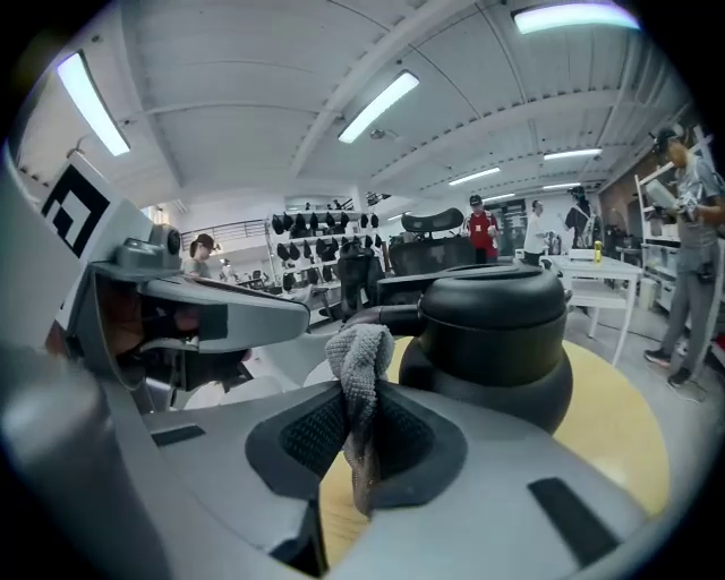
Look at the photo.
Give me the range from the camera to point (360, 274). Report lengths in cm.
179 centimeters
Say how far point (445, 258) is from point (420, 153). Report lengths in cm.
300 centimeters
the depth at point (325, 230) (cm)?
276 centimeters
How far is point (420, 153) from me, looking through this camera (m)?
2.58 meters
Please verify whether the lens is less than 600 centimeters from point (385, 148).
yep
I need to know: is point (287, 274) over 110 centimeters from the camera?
yep
